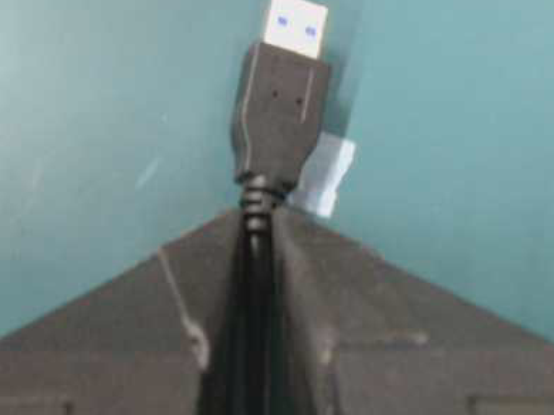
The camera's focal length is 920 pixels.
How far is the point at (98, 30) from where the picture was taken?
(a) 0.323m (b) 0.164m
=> b
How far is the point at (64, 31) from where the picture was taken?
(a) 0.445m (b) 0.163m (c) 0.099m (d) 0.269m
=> b
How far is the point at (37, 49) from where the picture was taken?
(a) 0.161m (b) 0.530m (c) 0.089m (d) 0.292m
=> a
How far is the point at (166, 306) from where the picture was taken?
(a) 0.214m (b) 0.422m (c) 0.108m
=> c
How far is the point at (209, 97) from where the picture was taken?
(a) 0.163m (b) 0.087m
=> a
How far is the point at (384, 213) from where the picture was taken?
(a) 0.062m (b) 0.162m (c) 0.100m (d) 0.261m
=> b
